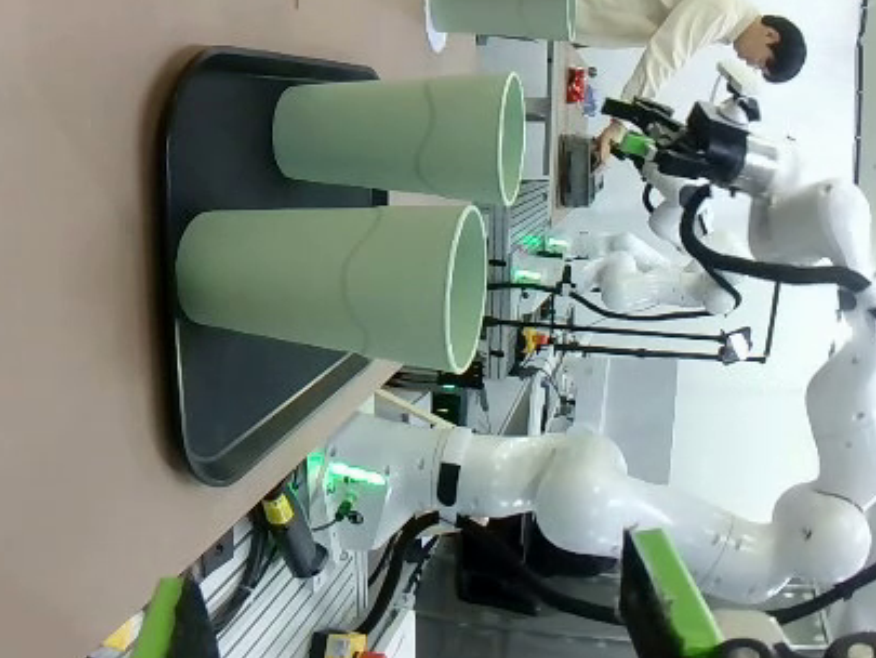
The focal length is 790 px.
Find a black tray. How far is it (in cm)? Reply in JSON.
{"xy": [243, 388], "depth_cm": 50.0}
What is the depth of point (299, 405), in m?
0.585
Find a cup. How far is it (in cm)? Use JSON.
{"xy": [444, 137], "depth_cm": 44.6}
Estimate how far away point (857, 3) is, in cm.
298.2
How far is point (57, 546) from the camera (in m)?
0.318
